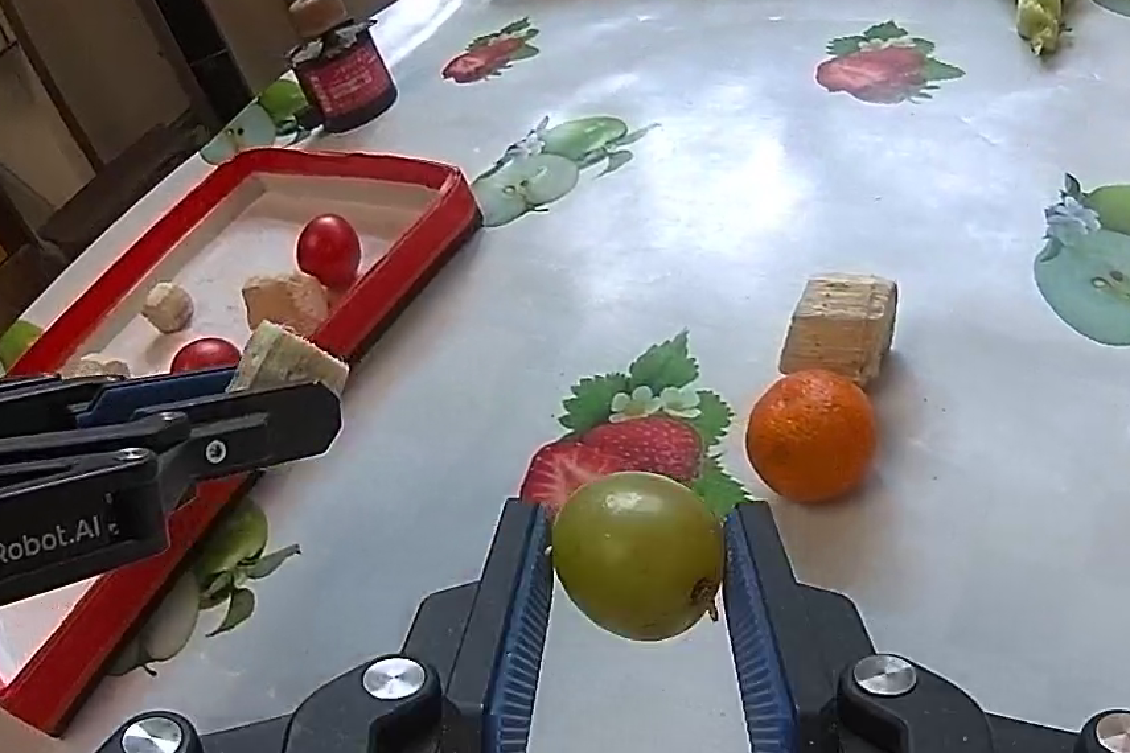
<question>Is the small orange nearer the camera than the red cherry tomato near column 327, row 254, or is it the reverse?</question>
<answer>small orange</answer>
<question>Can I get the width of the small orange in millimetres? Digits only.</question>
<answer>35</answer>
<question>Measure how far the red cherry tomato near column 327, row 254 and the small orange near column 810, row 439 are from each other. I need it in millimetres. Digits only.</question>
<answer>238</answer>
